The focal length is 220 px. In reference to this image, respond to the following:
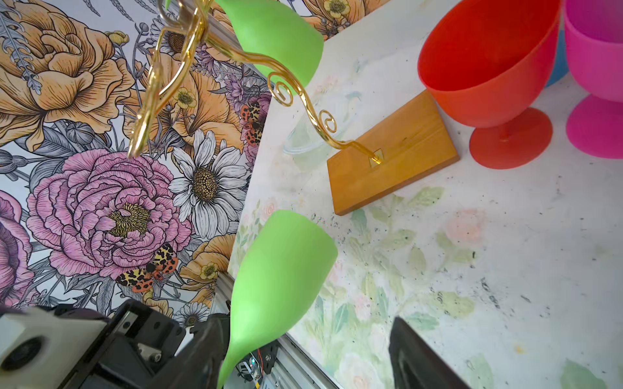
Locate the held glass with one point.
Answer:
[280,276]

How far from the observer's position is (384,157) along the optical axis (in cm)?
36.8

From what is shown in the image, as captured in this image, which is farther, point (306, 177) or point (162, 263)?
point (162, 263)

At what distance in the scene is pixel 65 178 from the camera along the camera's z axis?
1.752 ft

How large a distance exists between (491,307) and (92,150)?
852 millimetres

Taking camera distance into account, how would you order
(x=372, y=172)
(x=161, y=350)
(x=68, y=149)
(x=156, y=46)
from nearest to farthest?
(x=161, y=350)
(x=372, y=172)
(x=68, y=149)
(x=156, y=46)

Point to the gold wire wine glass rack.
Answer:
(188, 50)

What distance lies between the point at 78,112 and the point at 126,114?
3.64 inches

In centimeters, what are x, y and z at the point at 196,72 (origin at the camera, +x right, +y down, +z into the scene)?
(-34.2, -39.5, 68.6)

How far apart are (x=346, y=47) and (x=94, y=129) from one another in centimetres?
66.5

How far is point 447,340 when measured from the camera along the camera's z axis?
0.270m

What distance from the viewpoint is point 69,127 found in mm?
529

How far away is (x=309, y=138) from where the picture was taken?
0.571m

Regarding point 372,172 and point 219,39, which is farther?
point 372,172

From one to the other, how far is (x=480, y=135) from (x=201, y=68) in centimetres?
76.5

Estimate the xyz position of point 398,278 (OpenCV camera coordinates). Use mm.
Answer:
(141, 103, 329)

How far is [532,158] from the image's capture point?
0.248m

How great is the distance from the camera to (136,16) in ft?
1.911

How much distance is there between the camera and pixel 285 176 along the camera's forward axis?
2.024 ft
